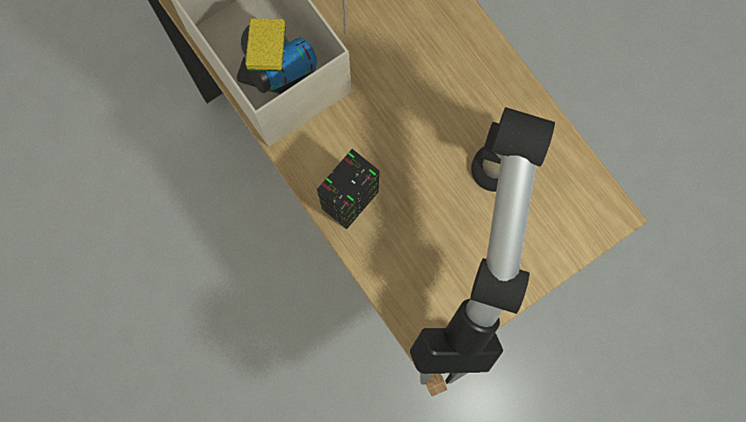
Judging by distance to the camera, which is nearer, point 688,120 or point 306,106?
point 306,106

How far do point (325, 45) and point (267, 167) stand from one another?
1.034 metres

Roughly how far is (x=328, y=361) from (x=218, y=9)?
1159 mm

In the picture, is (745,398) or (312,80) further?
(745,398)

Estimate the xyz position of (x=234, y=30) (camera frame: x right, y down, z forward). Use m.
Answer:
(-0.282, -0.368, 1.868)

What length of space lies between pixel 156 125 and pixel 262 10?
39.62 inches

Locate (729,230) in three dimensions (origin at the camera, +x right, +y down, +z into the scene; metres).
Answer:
(1.055, 0.059, 2.716)

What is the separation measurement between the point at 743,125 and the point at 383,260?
1.530 m

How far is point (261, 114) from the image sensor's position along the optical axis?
1632 mm

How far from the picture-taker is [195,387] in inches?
103.26

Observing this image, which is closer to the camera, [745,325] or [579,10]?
[745,325]

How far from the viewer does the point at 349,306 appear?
2669mm

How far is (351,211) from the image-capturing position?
1682mm

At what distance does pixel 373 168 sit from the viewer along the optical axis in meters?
1.633

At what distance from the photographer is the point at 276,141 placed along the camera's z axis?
5.974 feet

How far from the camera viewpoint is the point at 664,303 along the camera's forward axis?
267.3 cm

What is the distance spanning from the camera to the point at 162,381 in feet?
8.615
